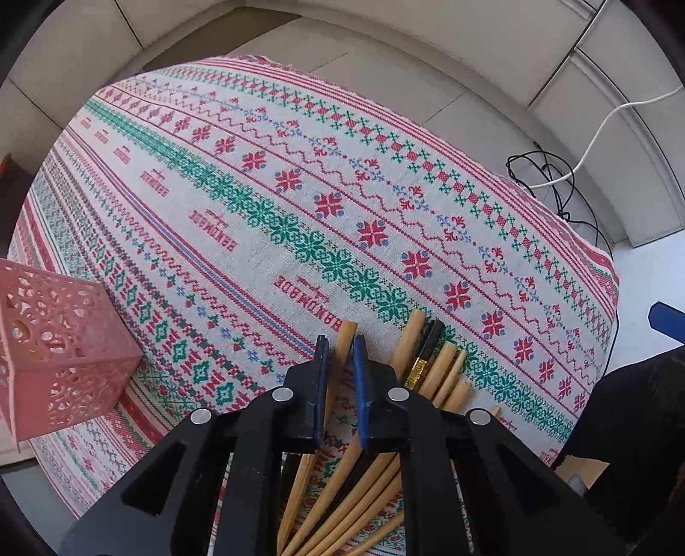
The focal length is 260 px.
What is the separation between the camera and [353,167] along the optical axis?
0.144m

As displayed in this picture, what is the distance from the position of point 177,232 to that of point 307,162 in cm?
9.0

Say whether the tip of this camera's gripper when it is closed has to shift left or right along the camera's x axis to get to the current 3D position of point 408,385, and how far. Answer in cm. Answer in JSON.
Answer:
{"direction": "right", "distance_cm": 3.3}

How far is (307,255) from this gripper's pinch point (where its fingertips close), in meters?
0.051

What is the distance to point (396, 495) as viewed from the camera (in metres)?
0.114

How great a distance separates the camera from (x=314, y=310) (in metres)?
0.132

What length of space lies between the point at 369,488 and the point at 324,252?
13.5 cm

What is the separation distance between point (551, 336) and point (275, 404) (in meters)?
0.164

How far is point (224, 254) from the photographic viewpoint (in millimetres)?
136

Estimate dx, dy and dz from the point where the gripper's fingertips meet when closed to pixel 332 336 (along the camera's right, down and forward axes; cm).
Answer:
(-0.5, -0.6, -0.1)

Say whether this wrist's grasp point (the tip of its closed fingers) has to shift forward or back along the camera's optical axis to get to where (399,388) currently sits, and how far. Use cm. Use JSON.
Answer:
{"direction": "back", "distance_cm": 4.9}

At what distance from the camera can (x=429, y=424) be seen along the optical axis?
0.064 meters

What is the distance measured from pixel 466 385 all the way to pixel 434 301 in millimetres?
49

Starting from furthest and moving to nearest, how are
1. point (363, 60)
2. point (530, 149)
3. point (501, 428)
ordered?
point (363, 60)
point (530, 149)
point (501, 428)

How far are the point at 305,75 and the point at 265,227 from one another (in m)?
0.138

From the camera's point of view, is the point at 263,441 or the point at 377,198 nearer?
the point at 263,441

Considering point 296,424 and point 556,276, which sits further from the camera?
point 556,276

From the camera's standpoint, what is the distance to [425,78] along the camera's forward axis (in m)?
0.479

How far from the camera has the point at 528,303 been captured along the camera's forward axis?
131mm

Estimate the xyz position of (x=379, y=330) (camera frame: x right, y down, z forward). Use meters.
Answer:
(0.018, 0.026, 0.130)

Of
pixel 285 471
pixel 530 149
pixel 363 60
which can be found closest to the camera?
pixel 285 471

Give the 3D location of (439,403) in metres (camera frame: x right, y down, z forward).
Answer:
(0.051, 0.066, 0.121)

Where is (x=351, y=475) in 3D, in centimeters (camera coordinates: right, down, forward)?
(0.5, 10.7, 11.5)

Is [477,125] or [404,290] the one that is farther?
[477,125]

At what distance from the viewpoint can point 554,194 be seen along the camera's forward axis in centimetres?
42.6

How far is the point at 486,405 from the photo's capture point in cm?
12.3

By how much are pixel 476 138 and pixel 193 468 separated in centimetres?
62.2
